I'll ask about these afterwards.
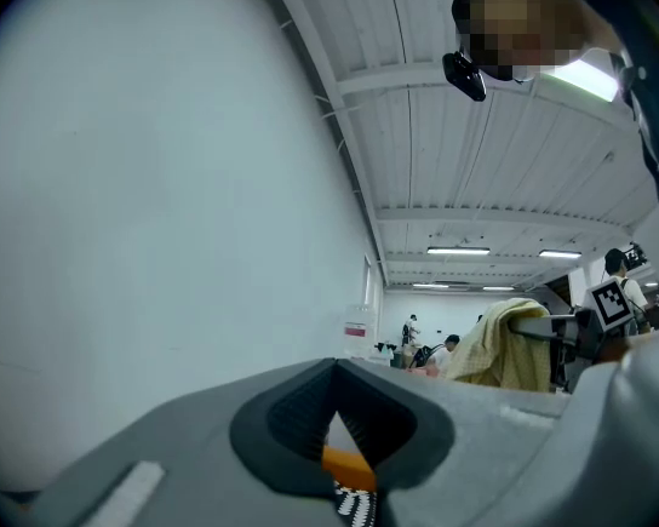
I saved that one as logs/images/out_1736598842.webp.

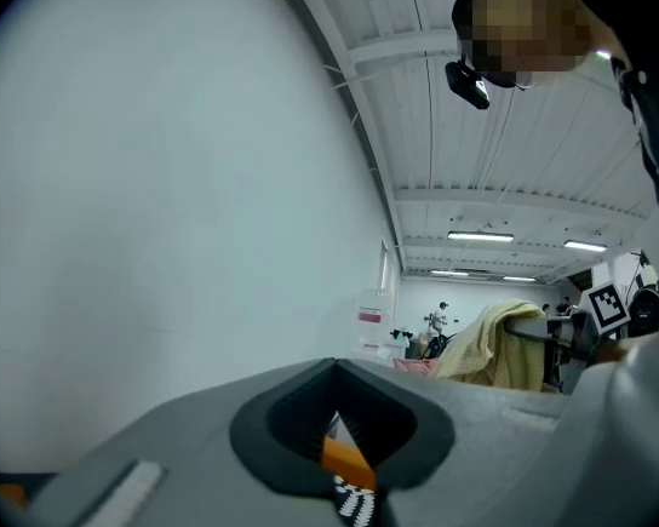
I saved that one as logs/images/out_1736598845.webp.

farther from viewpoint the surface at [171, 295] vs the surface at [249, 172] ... The surface at [249, 172].
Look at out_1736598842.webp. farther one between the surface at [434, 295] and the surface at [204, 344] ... The surface at [434, 295].
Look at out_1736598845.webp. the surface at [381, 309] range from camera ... 4 feet.
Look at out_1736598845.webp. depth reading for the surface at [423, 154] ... 6 feet.
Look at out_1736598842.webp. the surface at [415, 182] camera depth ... 7 feet.
